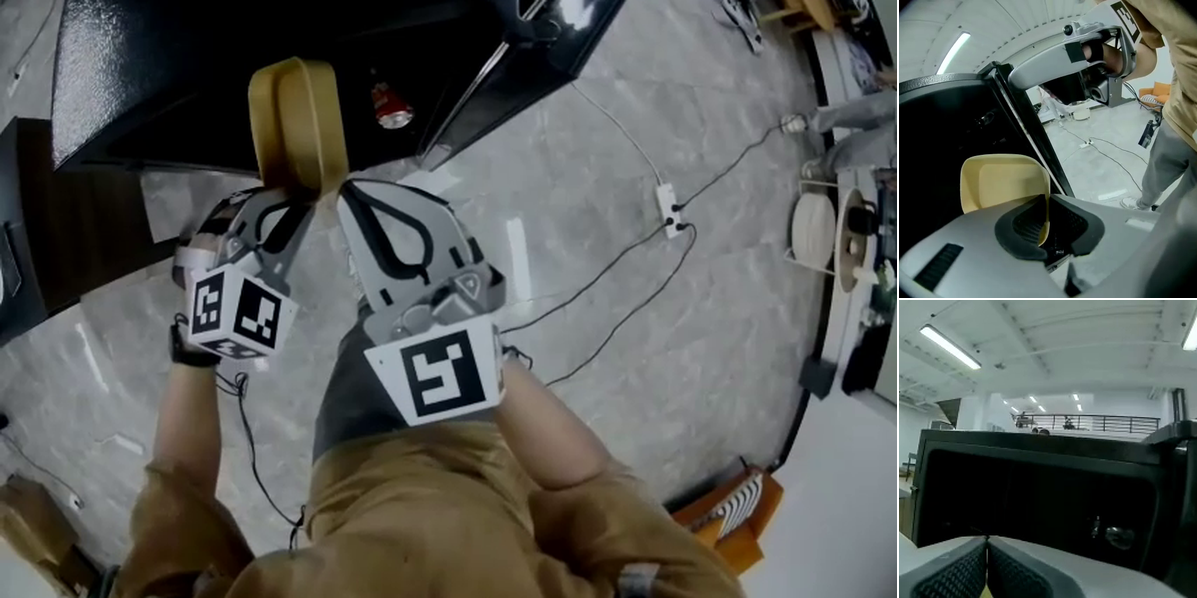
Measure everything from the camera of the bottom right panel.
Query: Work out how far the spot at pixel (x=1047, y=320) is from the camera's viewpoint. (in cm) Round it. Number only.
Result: 225
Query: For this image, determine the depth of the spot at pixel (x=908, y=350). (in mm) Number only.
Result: 2289
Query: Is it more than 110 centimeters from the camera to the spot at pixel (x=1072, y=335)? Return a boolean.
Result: true
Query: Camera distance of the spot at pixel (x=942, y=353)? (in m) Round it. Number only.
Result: 2.93
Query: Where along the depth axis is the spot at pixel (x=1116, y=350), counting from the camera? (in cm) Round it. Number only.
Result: 289
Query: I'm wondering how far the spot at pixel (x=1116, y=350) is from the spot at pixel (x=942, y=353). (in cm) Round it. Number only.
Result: 345
